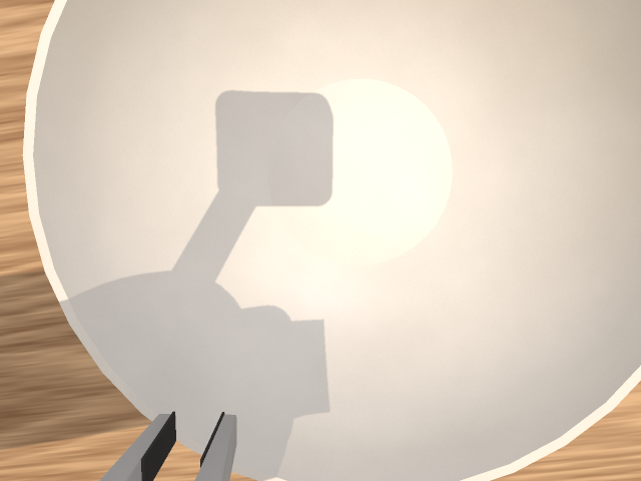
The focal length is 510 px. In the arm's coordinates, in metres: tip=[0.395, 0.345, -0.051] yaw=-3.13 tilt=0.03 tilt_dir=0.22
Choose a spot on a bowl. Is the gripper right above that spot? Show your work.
Bowl: at (348, 222)
Spot straight below the gripper: (236, 362)
Offset right in the image ≈ 0.041 m
Offset up in the image ≈ 0.050 m
Image right, in the arm's axes = (cos(yaw), sin(yaw)) = (cos(-3.13), sin(-3.13)) = (-1.000, -0.012)
Image up, in the arm's axes = (-sin(yaw), cos(yaw)) = (0.012, -1.000)
Move = offset right × image right + offset up × image up = 0.041 × (-1.000, -0.012) + 0.050 × (0.012, -1.000) = (-0.040, -0.050) m
Target = tip + move = (0.395, 0.345) + (-0.040, -0.050) = (0.355, 0.295) m
Distance to move = √((-0.040)² + (-0.050)²) = 0.064 m
Lined up (within 0.02 m)? 0.064 ≥ 0.02, so no
